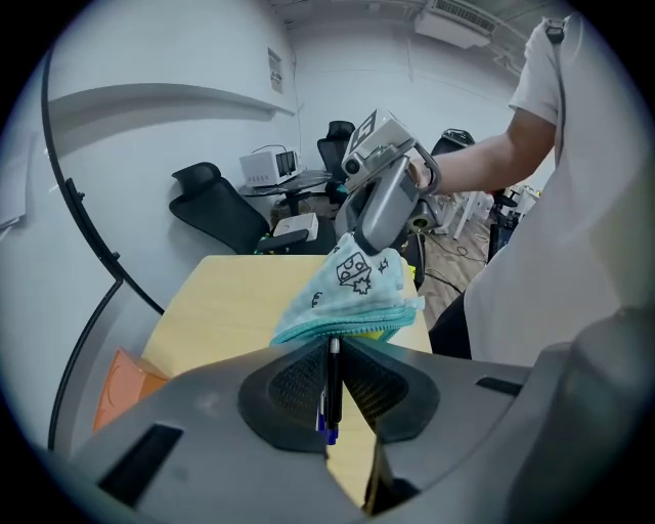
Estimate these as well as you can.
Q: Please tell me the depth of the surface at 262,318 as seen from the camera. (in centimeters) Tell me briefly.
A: Maybe 27.4 centimeters.
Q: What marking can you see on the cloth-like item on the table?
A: It has a dark line drawing that looks like a wedge of cheese with holes.
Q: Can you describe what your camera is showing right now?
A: My gripper is holding pens over a table with a soft pouch on it, while a person in a white shirt holds another gripper device in a room with office chairs.
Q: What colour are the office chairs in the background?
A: The office chairs are black.
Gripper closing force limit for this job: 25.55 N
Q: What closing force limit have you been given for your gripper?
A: 25.55 N
